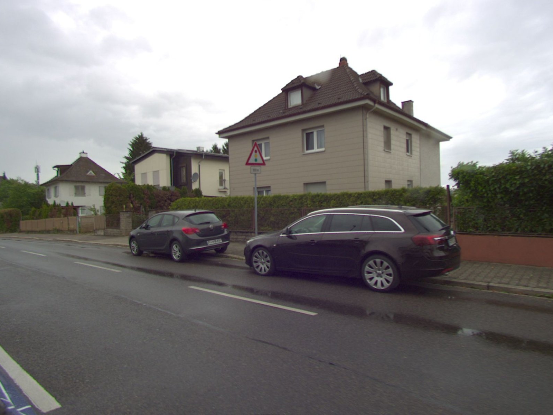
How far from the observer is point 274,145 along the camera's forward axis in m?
20.1

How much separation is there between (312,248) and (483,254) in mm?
4333

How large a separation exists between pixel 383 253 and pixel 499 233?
12.2ft

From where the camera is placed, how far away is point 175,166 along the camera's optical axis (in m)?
34.9

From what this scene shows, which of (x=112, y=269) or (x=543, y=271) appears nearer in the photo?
(x=543, y=271)

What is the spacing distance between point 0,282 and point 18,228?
37961 millimetres

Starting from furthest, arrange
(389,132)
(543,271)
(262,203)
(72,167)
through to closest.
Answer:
1. (72,167)
2. (389,132)
3. (262,203)
4. (543,271)

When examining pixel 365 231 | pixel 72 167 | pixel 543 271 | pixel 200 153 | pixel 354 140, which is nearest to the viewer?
pixel 365 231

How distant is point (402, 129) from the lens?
2043 centimetres

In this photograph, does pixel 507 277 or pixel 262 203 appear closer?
pixel 507 277

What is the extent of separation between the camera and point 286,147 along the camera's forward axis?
1950cm

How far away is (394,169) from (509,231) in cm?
1154

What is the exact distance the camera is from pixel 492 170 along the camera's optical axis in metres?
7.89

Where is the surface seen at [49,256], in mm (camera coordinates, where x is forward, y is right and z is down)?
(12403, -8265, 1731)

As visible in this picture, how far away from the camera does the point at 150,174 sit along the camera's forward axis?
36.1 metres

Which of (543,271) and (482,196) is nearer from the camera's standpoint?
(543,271)

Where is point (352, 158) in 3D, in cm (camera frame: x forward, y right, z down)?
(1686, 371, -232)

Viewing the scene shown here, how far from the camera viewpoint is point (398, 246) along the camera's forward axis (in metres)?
5.99

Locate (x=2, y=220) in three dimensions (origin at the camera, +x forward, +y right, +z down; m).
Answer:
(37.83, -30.58, 1.41)

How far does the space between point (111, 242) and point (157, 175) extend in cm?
1900

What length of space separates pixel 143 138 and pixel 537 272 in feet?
264

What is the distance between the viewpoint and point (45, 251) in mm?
14284

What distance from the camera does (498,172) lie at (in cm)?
776
